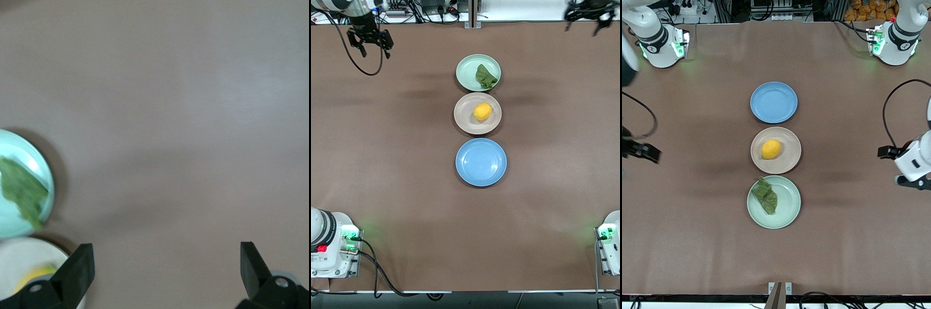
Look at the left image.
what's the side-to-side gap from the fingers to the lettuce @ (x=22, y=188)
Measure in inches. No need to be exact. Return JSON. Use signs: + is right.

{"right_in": -11}

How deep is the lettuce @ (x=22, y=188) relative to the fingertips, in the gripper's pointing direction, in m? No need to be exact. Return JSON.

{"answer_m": 0.29}

